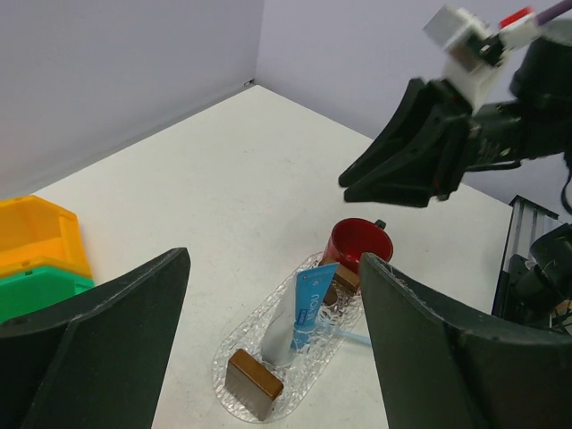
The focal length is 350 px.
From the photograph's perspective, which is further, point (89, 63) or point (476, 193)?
point (476, 193)

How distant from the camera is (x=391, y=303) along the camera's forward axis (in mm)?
102

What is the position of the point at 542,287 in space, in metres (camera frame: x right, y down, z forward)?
(0.393, 0.105, 0.530)

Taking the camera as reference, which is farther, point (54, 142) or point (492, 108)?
point (54, 142)

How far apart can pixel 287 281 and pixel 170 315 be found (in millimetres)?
404

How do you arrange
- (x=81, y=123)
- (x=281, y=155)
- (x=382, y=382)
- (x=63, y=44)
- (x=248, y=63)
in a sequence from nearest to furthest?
(x=382, y=382) < (x=63, y=44) < (x=81, y=123) < (x=281, y=155) < (x=248, y=63)

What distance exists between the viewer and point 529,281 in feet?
1.795

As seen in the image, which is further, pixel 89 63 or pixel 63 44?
pixel 89 63

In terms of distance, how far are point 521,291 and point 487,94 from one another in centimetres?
42.2

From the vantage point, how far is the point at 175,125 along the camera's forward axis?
2.474ft

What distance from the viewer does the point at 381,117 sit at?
86.0 cm

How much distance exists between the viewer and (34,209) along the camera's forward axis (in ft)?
1.497

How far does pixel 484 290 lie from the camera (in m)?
0.583

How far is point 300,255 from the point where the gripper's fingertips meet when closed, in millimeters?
420

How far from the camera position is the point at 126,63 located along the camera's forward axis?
24.76 inches

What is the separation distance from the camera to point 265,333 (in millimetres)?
353

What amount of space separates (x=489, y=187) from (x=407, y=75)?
1.049 ft

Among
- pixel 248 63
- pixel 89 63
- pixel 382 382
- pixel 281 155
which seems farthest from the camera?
pixel 248 63

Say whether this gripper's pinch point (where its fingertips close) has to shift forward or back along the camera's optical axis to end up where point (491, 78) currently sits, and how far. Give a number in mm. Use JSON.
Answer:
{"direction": "forward", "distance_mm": 112}

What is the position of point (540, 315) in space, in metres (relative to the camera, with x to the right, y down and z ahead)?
(0.401, 0.152, 0.543)

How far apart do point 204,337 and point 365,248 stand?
0.268 m

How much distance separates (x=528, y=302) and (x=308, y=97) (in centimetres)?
68.1

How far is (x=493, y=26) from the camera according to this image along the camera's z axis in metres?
0.648

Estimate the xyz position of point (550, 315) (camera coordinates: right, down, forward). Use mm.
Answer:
(422, 154, 549)

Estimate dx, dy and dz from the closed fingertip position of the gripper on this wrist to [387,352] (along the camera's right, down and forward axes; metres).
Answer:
(0.037, 0.024, -0.042)

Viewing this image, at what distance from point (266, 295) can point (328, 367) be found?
0.128 metres

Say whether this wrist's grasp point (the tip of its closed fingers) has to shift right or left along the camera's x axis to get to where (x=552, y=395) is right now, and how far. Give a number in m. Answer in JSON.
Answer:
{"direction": "right", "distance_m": 0.040}
